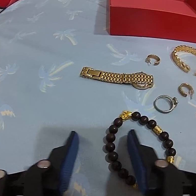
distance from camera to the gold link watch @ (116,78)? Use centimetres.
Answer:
roughly 16.5cm
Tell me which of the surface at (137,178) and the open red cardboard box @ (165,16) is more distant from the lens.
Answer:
the open red cardboard box @ (165,16)
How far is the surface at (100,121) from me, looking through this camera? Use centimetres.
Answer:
roughly 13.8cm
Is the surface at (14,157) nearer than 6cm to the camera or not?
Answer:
no
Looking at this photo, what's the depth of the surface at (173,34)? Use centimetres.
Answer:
roughly 20.9cm
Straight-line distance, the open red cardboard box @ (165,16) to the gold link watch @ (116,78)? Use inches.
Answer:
roughly 4.9in
